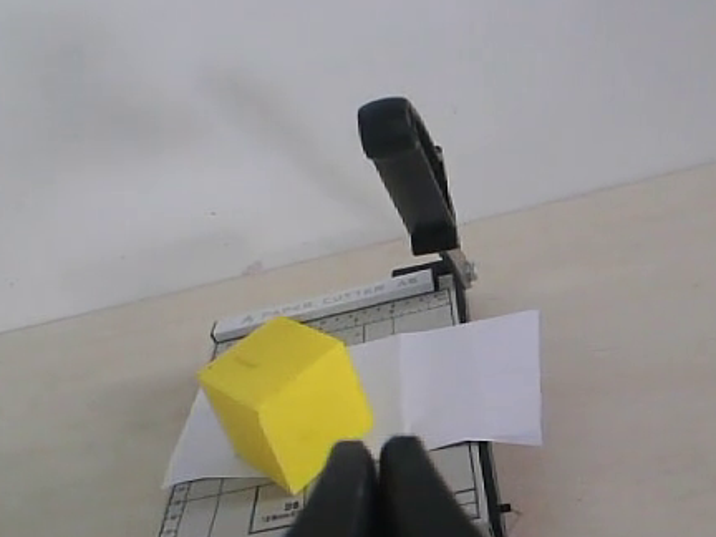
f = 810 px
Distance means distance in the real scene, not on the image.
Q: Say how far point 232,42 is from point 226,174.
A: Approx. 11.2 centimeters.
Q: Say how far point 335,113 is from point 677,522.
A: Approx. 39.3 centimeters.
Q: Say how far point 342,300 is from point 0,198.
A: Approx. 33.4 centimeters.
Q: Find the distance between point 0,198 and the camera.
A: Approx. 70.4 centimeters.
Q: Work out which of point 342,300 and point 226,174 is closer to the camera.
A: Point 342,300.
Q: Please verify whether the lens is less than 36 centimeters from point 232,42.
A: No.
